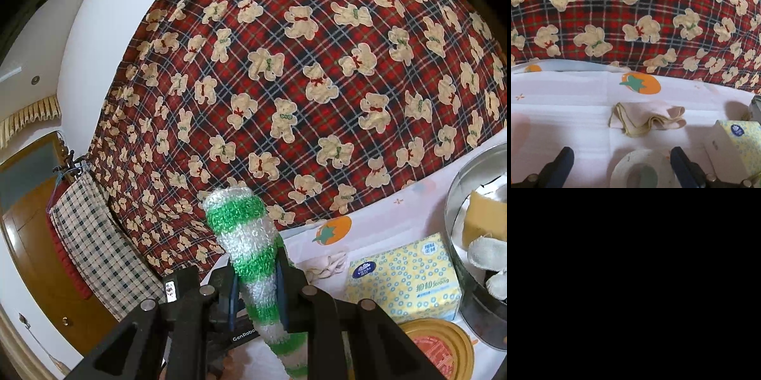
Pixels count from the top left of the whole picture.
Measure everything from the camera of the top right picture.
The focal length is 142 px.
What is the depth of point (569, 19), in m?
0.209
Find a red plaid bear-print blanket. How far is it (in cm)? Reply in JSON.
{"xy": [625, 10], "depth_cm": 21.0}
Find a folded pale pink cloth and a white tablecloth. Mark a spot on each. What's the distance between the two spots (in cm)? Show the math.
Folded pale pink cloth: pixel (646, 121), depth ≈ 19.0 cm
White tablecloth: pixel (556, 114), depth ≈ 19.8 cm
Gap in the image plane ≈ 13.2 cm
Depth gap = 19.8 - 19.0 = 0.8 cm
Straight-line distance = sqrt(gap in the image plane^2 + depth gap^2) = sqrt(13.2^2 + 0.8^2) = 13.2 cm
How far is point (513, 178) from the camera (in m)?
0.113
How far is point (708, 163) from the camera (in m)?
0.164
